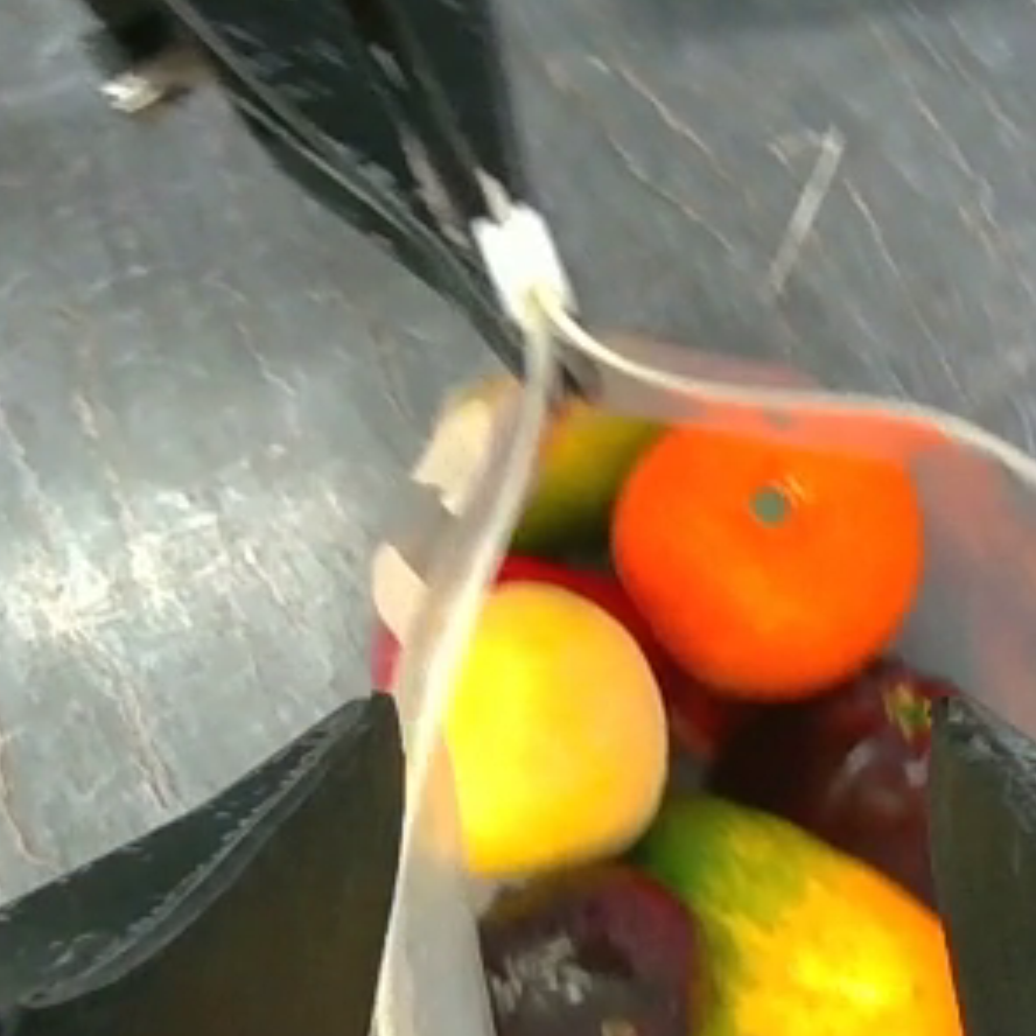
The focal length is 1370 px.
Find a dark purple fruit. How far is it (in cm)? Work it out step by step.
Position in the image: (589, 950)
Endpoints: (494, 1008), (698, 974)
Size in the image = √((698 - 494)² + (1008 - 974)²) = 207 px
Physical size ≈ 4.1 cm
Depth = focal length · physical size / size in the image = 1370 · 4.1 / 207 = 27.1 cm
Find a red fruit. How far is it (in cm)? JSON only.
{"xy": [831, 764], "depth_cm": 36.4}
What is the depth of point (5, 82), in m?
0.46
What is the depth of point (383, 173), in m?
0.21
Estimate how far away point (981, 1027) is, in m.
0.12
